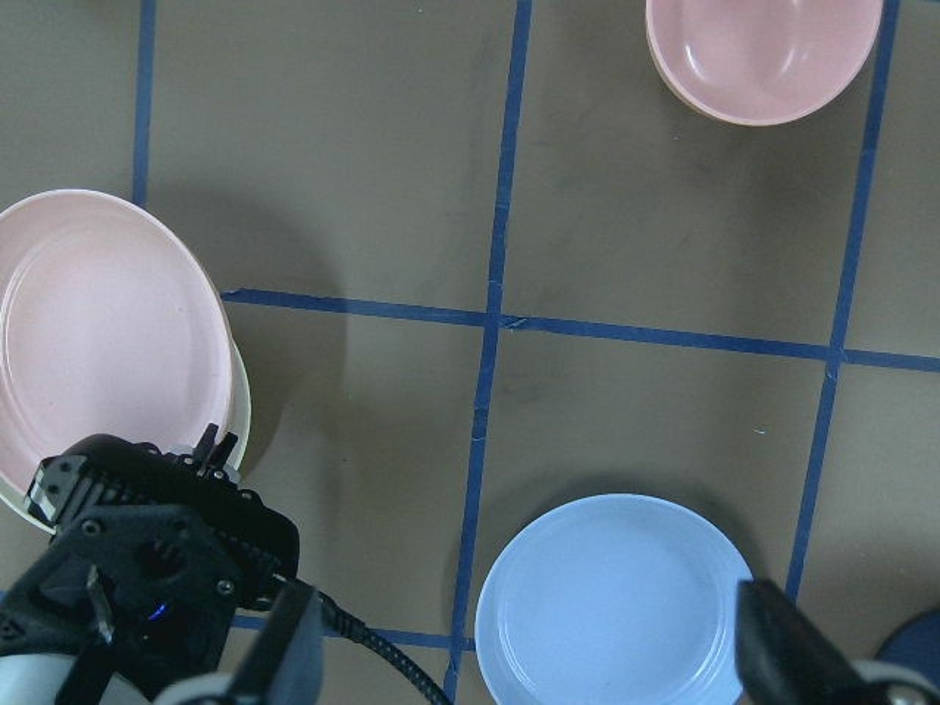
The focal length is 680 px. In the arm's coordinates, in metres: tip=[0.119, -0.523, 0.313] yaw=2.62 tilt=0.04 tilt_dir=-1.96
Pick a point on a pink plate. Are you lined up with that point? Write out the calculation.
Pink plate: at (752, 62)
Spot straight below the gripper: (494, 402)
Gap right in the image ~ 0.170 m
Gap up in the image ~ 0.219 m
Image right, in the arm's axes = (cos(yaw), sin(yaw)) = (cos(2.62), sin(2.62)) = (-0.867, 0.498)
Image up, in the arm's axes = (-sin(yaw), cos(yaw)) = (-0.498, -0.867)
Move = gap right * image right + gap up * image up = 0.170 * (-0.867, 0.498) + 0.219 * (-0.498, -0.867) = (-0.256, -0.105) m
New position = tip + move = (0.119, -0.523) + (-0.256, -0.105) = (-0.137, -0.628) m
Distance to move = sqrt((-0.256)**2 + (-0.105)**2) = 0.277 m
Lined up (within 0.02 m)? 0.277 >= 0.02, so no
